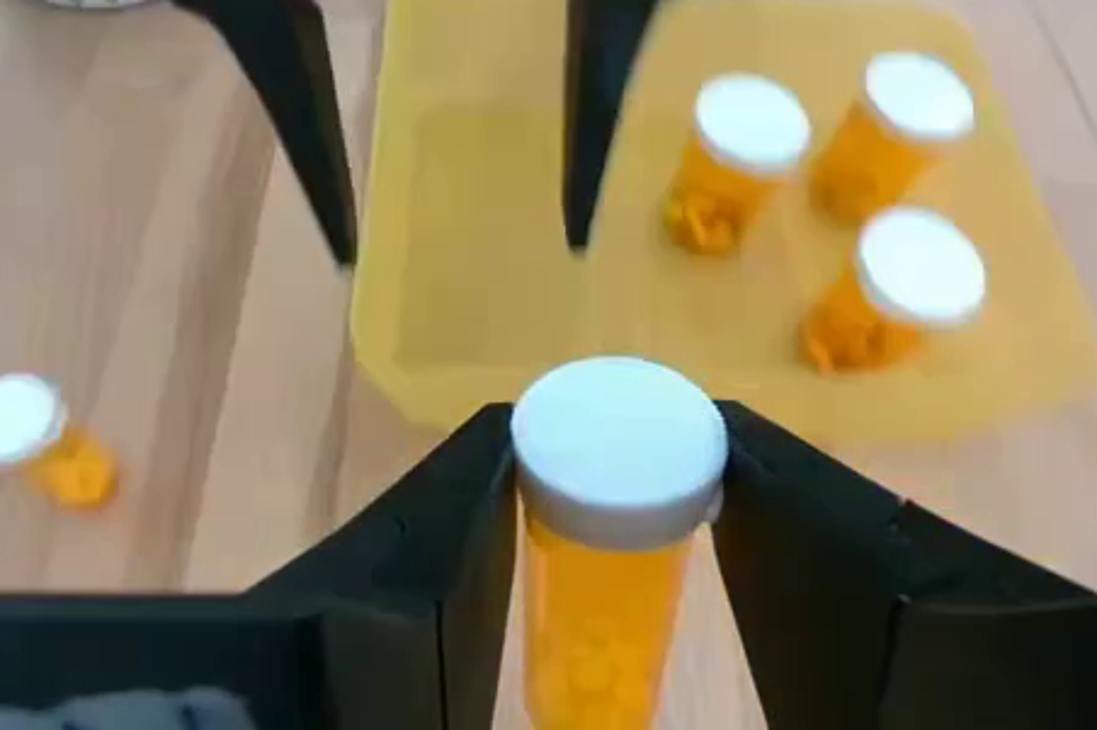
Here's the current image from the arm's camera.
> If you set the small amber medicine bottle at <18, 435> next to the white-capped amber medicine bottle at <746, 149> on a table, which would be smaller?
small amber medicine bottle
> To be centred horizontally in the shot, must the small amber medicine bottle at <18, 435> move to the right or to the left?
right
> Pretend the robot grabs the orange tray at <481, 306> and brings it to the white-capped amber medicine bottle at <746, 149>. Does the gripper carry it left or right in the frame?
right
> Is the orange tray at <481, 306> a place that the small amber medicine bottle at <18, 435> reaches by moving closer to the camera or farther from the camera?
farther
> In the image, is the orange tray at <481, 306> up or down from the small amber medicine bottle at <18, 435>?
up
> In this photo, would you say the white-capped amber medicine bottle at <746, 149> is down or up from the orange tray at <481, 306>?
up
